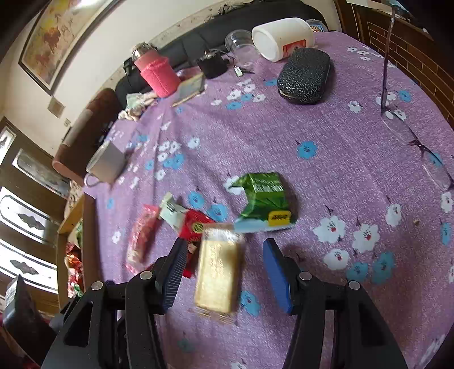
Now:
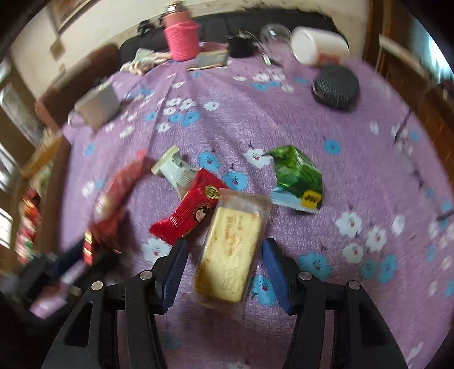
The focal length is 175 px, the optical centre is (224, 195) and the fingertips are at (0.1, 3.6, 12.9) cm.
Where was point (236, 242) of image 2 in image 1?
[220, 266]
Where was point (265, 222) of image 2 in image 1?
[240, 247]
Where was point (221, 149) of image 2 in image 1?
[204, 186]
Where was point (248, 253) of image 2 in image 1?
[229, 274]
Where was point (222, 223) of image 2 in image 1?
[207, 253]
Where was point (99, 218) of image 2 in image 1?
[129, 260]
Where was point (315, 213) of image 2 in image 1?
[290, 227]
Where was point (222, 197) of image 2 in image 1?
[204, 231]
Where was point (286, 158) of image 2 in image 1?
[247, 186]
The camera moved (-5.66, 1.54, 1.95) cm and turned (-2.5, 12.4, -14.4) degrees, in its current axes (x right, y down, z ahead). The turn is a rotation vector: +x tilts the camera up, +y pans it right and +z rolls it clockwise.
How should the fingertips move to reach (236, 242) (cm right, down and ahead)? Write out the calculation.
Match in image 1: (220, 266)
Lens distortion: small
With the camera's turn undone = (220, 266) rotated by (2.5, -12.4, 14.4) degrees = (165, 252)
Disparity in x = 165 - 236 = -71 px
Pixels from centre = 165 - 224 = -59 px
Depth = (focal length * move right - pixels from centre * move ahead) / disparity = (175 * (-5.66) - (-59) * 1.95) / (-71) = (-990.5 - (-115.05)) / (-71) = -875.45 / (-71) = 12.3 cm
Right of the camera = (x - centre x) * depth / focal length = (236 - 224) * 12.3 / 175 = 0.8 cm
Down from the camera = (y - centre y) * depth / focal length = (242 - 195) * 12.3 / 175 = 3.3 cm
Offset = (right, down, depth) - fingertips = (0.8, 3.3, 12.3) - (0.1, 3.6, 12.9) = (0.7, -0.3, -0.6) cm
If I closed now, would that point be between the fingertips? yes
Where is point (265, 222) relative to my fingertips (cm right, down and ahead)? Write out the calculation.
Match in image 1: (240, 247)
Lens distortion: small
With the camera's turn undone = (240, 247) rotated by (2.5, -12.4, 14.4) degrees = (190, 237)
Disparity in x = 190 - 265 = -75 px
Pixels from centre = 190 - 224 = -34 px
Depth = (focal length * move right - pixels from centre * move ahead) / disparity = (175 * (-5.66) - (-34) * 1.95) / (-75) = (-990.5 - (-66.3)) / (-75) = -924.2 / (-75) = 12.3 cm
Right of the camera: about 3.0 cm
Down from the camera: about 2.0 cm
Offset = (right, down, depth) - fingertips = (3.0, 2.0, 12.3) - (0.1, 3.6, 12.9) = (2.9, -1.6, -0.6) cm
If I closed now, would that point be between the fingertips? maybe
